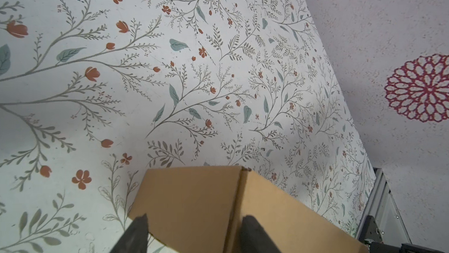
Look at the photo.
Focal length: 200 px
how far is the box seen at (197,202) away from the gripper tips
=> 1.8 centimetres
